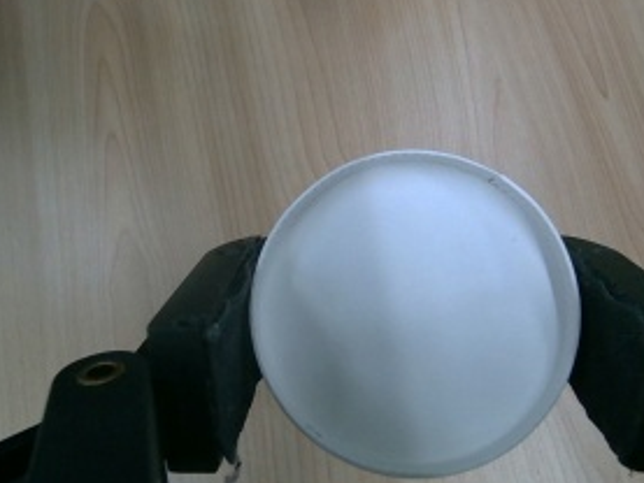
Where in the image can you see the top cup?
(414, 316)

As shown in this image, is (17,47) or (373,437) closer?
(373,437)

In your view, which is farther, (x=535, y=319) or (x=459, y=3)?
(x=459, y=3)

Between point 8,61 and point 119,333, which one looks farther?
point 8,61

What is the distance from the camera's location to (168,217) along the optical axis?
28.7 centimetres

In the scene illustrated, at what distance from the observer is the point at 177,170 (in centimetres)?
29.3

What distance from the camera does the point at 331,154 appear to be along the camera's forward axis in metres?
0.28

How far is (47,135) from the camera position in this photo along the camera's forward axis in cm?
30.5

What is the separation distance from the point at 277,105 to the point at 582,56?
0.18 metres

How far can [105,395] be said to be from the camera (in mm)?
64

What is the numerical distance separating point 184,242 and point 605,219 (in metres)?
0.23

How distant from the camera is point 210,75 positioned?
303 millimetres

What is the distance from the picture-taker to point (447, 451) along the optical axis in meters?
0.08

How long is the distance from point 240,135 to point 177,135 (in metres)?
0.04

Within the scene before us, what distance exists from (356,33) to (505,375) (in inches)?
10.46

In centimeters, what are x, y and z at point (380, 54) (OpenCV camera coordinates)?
(3.5, -11.0, 29.5)

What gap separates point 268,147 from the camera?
11.42 inches

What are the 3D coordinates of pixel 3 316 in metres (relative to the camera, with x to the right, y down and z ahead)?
(-0.170, 0.041, 0.286)
